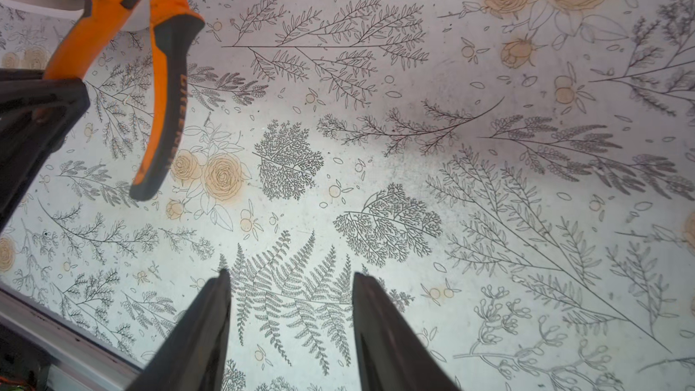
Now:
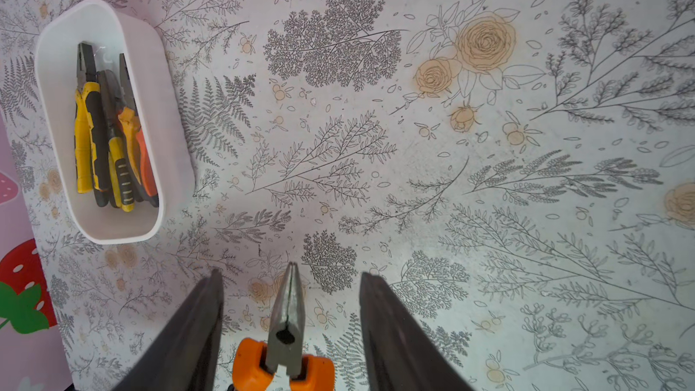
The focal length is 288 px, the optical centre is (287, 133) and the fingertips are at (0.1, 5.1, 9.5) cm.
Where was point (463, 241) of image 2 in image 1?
[453, 190]
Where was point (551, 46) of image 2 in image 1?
[647, 9]
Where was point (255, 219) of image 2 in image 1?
[220, 80]
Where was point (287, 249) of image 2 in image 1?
[242, 129]
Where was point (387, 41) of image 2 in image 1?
out of view
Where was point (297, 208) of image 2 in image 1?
[278, 86]
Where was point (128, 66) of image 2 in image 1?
out of view
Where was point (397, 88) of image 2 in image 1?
out of view
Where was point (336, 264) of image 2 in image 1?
[294, 167]
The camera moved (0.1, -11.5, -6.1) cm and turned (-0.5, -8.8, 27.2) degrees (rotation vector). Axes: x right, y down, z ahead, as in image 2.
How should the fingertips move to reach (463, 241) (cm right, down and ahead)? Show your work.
Same point in image 1: (453, 190)
Lens distortion: small
Without the rotation = (453, 190) rotated by (0.5, 8.8, -27.2) degrees = (525, 91)
Disparity in y = 91 - 241 = -150 px
Pixels from centre = 91 - 133 = -42 px
Depth = (focal length · move down - pixels from centre · move ahead) / disparity = (288 · (-11.5) - (-42) · (-6.1)) / (-150) = (-3312 - 256.2) / (-150) = -3568.2 / (-150) = 23.8 cm
Right of the camera ≈ 14.6 cm
Down from the camera ≈ 8.4 cm
From the fingertips = (right, down, depth) - fingertips = (14.6, 8.4, 23.8) - (0.1, 5.1, 9.5) = (14.5, 3.3, 14.3) cm
Between the fingers? no
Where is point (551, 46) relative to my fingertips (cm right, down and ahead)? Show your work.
Same point in image 1: (647, 9)
Lens distortion: small
Without the rotation = (647, 9) rotated by (0.5, 8.8, -27.2) degrees = (657, -219)
Disparity in y = -219 - 46 = -265 px
Pixels from centre = -219 - 133 = -352 px
Depth = (focal length · move down - pixels from centre · move ahead) / disparity = (288 · (-11.5) - (-352) · (-6.1)) / (-265) = (-3312 - 2147.2) / (-265) = -5459.2 / (-265) = 20.6 cm
Right of the camera ≈ 18.9 cm
Down from the camera ≈ -5.8 cm
From the fingertips = (right, down, depth) - fingertips = (18.9, -5.8, 20.6) - (0.1, 5.1, 9.5) = (18.8, -10.9, 11.1) cm
Between the fingers? no
